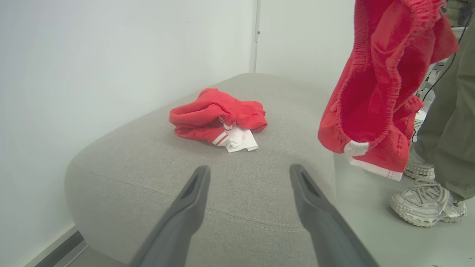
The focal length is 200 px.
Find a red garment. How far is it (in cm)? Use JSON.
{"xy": [201, 119], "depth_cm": 36.4}
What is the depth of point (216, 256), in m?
0.311
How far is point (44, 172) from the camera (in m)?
0.467
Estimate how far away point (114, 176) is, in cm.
35.5
